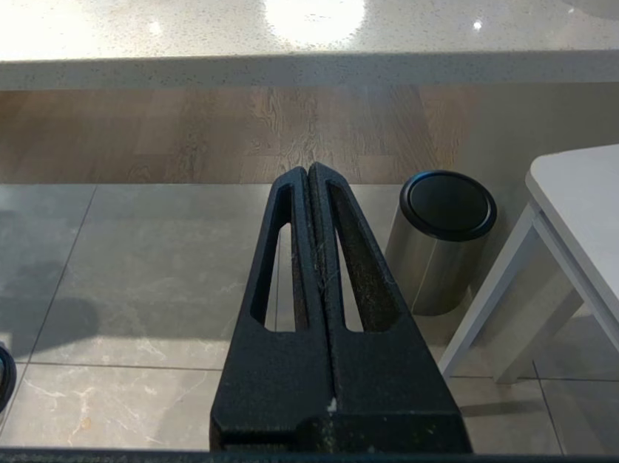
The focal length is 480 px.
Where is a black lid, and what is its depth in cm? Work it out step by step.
Pixel: (447, 204)
Edge pixels: (400, 194), (495, 218)
Apparent span = sqrt((495 - 400)^2 + (218 - 194)^2) = 98 px
Physical span ≈ 20.1 cm
Depth = focal length * physical span / apparent span = 480 * 20.1 / 98 = 98.4 cm
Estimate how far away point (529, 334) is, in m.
0.923
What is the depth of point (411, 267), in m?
1.075
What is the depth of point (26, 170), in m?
1.563
